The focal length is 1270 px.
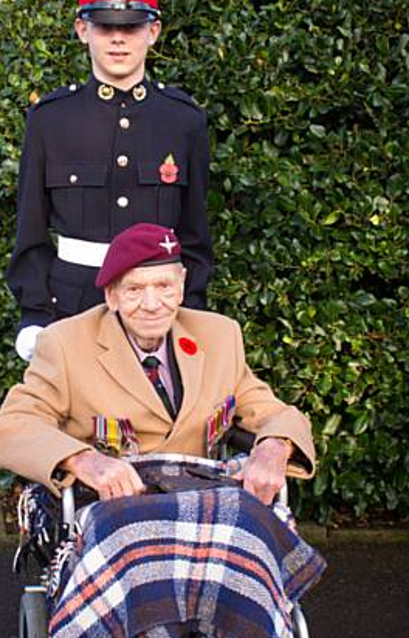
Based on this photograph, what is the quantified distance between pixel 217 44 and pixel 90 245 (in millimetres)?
1439

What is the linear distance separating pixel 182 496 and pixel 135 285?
0.65 metres

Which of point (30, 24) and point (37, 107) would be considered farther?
point (30, 24)

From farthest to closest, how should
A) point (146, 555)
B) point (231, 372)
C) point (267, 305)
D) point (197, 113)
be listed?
1. point (267, 305)
2. point (197, 113)
3. point (231, 372)
4. point (146, 555)

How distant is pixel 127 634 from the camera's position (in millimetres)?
2960

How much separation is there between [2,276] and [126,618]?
2.81m

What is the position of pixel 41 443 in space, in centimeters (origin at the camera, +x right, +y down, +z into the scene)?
(-42, 32, 324)

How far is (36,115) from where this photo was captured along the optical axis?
13.9 ft

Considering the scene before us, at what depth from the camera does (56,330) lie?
3.56 meters

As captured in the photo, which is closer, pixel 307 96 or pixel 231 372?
pixel 231 372

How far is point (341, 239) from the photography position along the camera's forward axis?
5.16 m

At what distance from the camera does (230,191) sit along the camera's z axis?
5.23 metres

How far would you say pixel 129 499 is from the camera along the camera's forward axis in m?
3.08

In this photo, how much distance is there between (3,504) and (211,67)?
2187mm

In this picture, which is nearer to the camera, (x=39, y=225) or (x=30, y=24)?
(x=39, y=225)

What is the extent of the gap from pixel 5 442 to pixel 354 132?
2.49m

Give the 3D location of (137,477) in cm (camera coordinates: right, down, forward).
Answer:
(-17, 40, 316)

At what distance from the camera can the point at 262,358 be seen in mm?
5219

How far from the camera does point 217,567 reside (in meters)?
3.02

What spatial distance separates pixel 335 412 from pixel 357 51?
149 cm

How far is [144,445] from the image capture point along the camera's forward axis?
352cm

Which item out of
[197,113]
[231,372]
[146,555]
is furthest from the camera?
[197,113]

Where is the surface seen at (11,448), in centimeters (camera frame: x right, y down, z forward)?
(-50, 34, 329)
